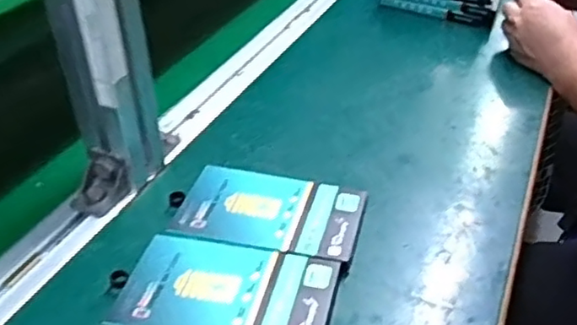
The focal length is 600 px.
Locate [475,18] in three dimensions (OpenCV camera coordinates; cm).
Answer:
(24.6, -18.9, 75.8)

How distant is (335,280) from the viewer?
0.417 metres

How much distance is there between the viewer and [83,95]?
1.529 feet

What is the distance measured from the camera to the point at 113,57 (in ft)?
1.454

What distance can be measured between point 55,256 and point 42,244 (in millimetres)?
13

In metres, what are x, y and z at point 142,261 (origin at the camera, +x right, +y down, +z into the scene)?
(-0.096, 0.068, 0.438)

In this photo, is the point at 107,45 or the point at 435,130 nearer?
the point at 107,45

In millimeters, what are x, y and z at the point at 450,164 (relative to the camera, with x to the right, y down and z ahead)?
(151, 2, 535)

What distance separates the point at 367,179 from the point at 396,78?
0.595 feet

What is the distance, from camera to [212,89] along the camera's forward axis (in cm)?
64.5

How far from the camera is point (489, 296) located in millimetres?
414

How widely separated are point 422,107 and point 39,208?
13.83 inches

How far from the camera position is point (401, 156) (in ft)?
1.796

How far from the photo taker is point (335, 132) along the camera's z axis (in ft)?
1.918

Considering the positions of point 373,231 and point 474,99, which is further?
point 474,99

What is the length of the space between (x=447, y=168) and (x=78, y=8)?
312 millimetres

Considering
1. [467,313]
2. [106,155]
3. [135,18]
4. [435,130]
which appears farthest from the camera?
[435,130]

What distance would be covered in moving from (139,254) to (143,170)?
91 mm

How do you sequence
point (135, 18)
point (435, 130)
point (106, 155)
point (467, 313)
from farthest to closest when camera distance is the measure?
point (435, 130) → point (106, 155) → point (135, 18) → point (467, 313)

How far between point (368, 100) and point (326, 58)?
0.098 metres

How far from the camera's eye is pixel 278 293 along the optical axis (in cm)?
40.9

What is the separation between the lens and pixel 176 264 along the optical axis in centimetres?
43.2
